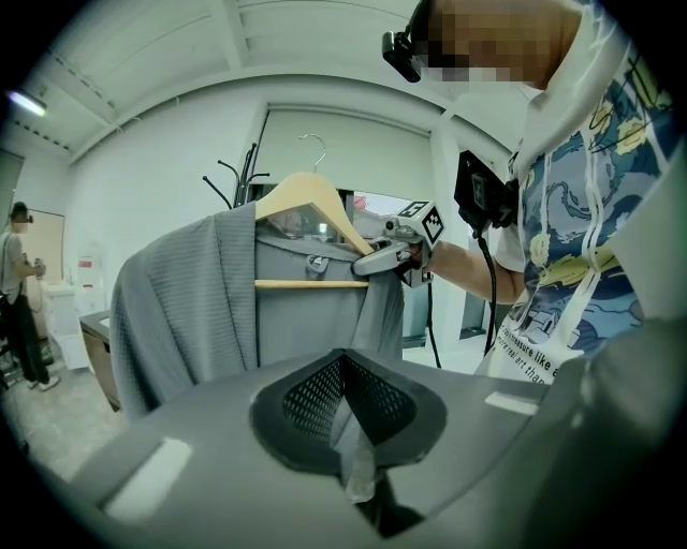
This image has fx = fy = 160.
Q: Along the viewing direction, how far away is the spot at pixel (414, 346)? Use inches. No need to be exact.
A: 53
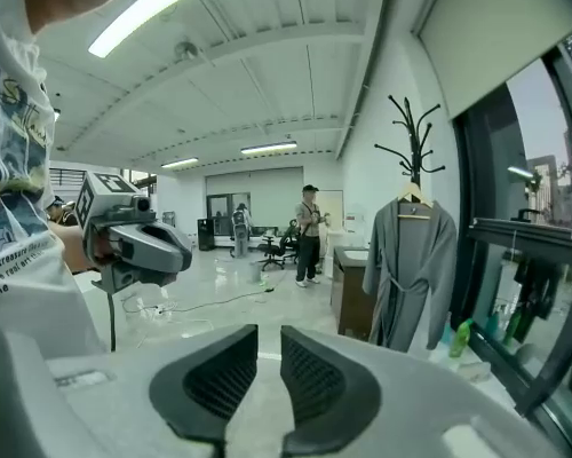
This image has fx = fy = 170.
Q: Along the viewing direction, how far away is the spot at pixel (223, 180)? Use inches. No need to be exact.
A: 189
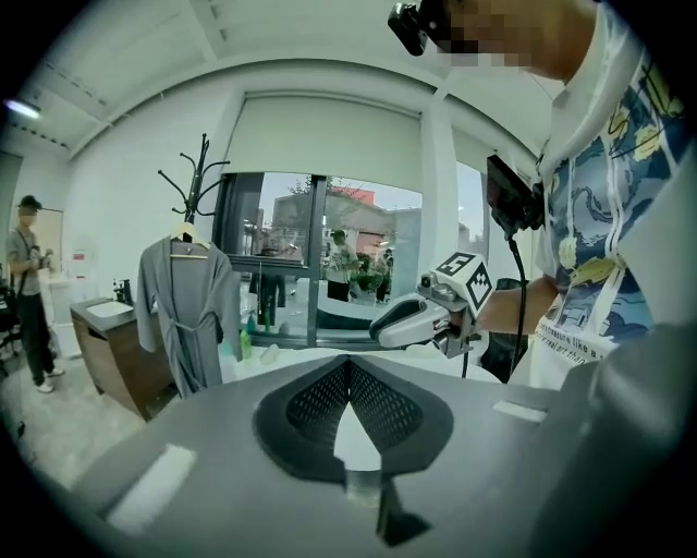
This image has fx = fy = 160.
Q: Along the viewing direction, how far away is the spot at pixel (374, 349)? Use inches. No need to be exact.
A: 50
